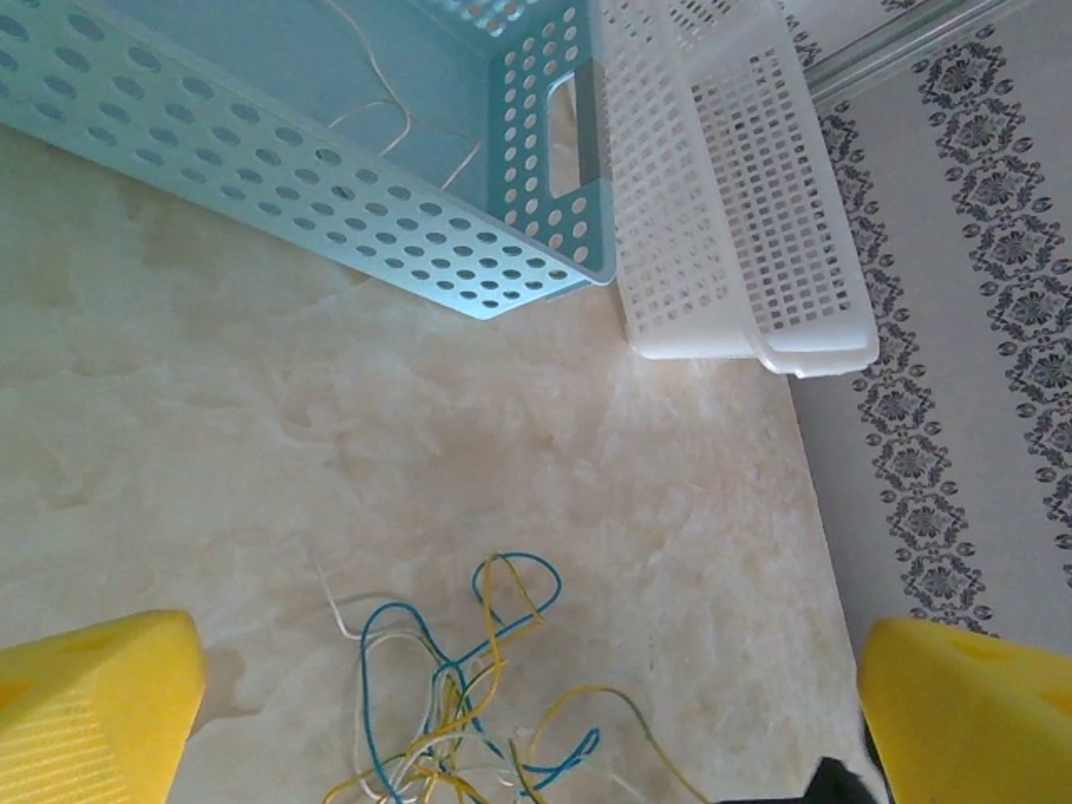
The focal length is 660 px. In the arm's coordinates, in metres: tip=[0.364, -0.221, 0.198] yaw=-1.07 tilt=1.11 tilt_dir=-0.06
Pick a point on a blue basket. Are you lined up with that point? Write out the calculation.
Blue basket: at (210, 99)
Where the gripper would land if it went straight down: (115, 664)
Error right in the image: about -0.033 m, ignoring height (the point only appears right of the landing spot because of the viewpoint)
Error up in the image: about 0.162 m
Image right, in the arm's axes = (cos(yaw), sin(yaw)) = (cos(-1.07), sin(-1.07)) = (0.480, -0.877)
Image up, in the arm's axes = (-sin(yaw), cos(yaw)) = (0.877, 0.480)
Move = error right * image right + error up * image up = -0.033 * (0.480, -0.877) + 0.162 * (0.877, 0.480) = (0.126, 0.107) m
Target = tip + move = (0.364, -0.221) + (0.126, 0.107) = (0.490, -0.114) m
Length of the move = sqrt(0.126^2 + 0.107^2) = 0.165 m
Lined up (within 0.02 m)? 0.165 >= 0.02, so no
